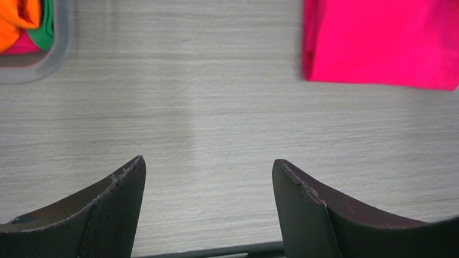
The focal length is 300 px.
[request] Please say distance from gripper finger tip until the red cloth at pixel [380, 23].
[reply] 0.330 meters
[request] The orange t-shirt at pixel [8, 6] is on the left or the right of the end effector?
[reply] left
[request] Would moving the gripper 0.07 meters in its pointing direction leave it still before the orange t-shirt?
[reply] yes
